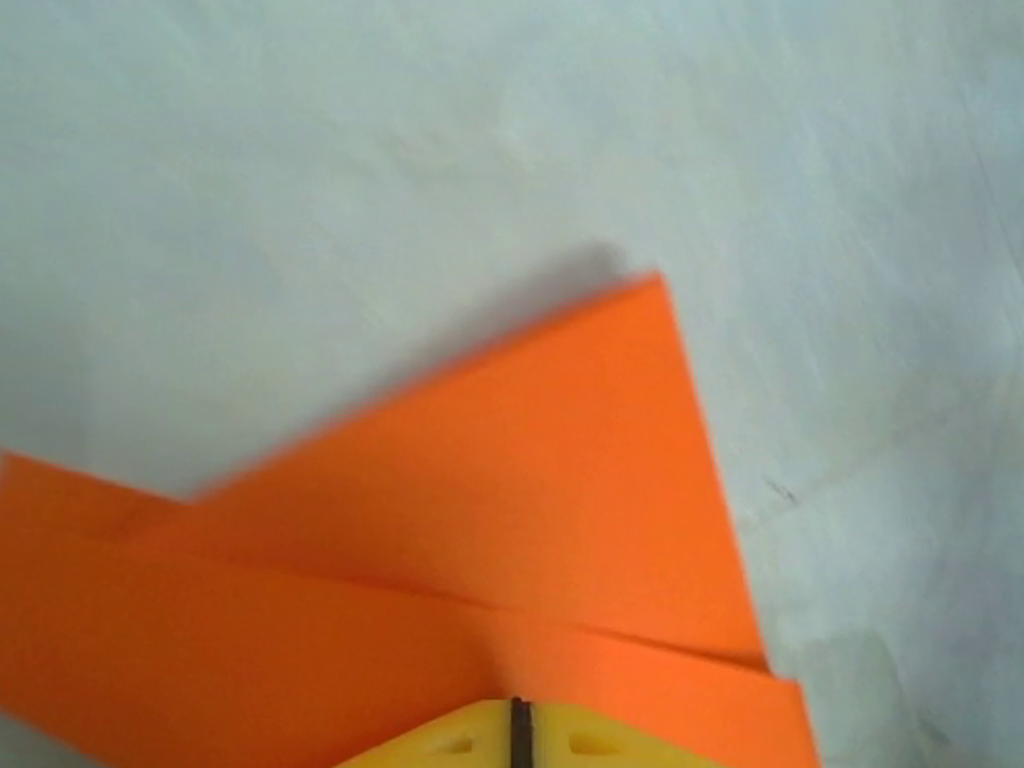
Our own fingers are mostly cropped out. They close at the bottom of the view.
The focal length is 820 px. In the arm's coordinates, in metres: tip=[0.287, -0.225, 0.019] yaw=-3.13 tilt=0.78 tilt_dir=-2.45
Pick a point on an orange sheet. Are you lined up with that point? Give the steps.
Orange sheet: at (534, 481)
Going straight down, the gripper lands at: (503, 740)
Offset right in the image: about 0.003 m
Offset up in the image: about 0.031 m
Image right, in the arm's axes = (cos(yaw), sin(yaw)) = (cos(-3.13), sin(-3.13)) = (-1.000, -0.012)
Image up, in the arm's axes = (-sin(yaw), cos(yaw)) = (0.012, -1.000)
Move = offset right * image right + offset up * image up = 0.003 * (-1.000, -0.012) + 0.031 * (0.012, -1.000) = (-0.003, -0.031) m
Target = tip + move = (0.287, -0.225) + (-0.003, -0.031) = (0.284, -0.256) m
Length of the move = sqrt((-0.003)^2 + (-0.031)^2) = 0.031 m
Lined up (within 0.02 m)? 0.031 >= 0.02, so no
